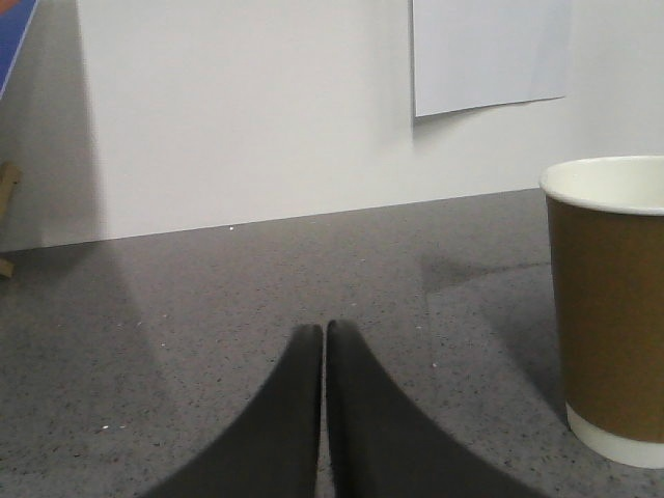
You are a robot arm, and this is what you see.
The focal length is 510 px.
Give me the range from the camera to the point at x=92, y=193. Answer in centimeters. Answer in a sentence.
Along the camera's viewing axis, the point at x=92, y=193 is 66.8 cm out.
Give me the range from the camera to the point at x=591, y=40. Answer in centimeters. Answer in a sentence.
Along the camera's viewing axis, the point at x=591, y=40 is 63.0 cm out.
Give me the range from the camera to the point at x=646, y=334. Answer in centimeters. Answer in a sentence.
Along the camera's viewing axis, the point at x=646, y=334 is 21.1 cm out.
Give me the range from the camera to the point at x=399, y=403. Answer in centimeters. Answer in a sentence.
Along the camera's viewing axis, the point at x=399, y=403 is 8.2 cm out.
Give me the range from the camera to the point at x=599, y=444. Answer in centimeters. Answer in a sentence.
Along the camera's viewing axis, the point at x=599, y=444 is 23.9 cm out.
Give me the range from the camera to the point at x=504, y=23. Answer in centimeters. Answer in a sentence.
Along the camera's viewing axis, the point at x=504, y=23 is 60.8 cm out.
